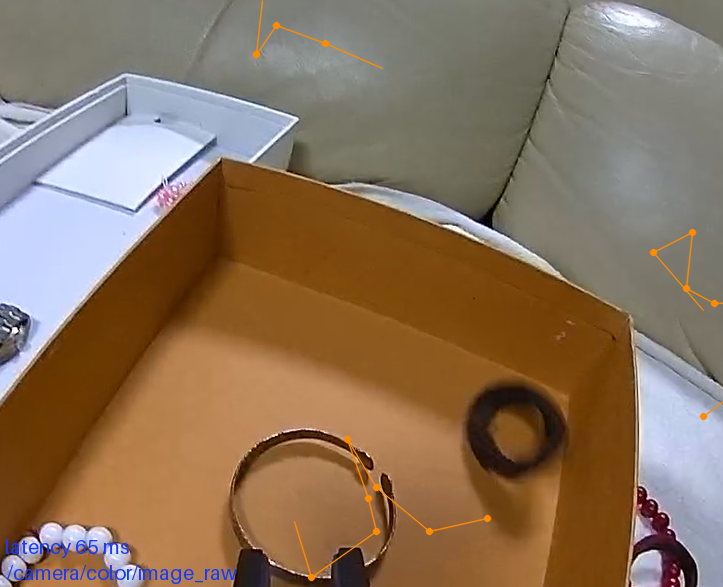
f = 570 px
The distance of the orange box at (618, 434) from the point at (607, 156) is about two hundred fifty-four millimetres.
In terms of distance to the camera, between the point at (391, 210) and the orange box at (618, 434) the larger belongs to the point at (391, 210).
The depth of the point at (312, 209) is two hundred fifty-four millimetres.
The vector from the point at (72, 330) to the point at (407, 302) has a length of one hundred fifty-three millimetres.
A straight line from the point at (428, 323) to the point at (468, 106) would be two hundred three millimetres long.
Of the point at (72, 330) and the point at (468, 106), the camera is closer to the point at (72, 330).
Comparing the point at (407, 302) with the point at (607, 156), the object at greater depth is the point at (607, 156).
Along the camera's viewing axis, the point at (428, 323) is two hundred seventy-three millimetres out.
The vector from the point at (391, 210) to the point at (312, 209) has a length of thirty-six millimetres.
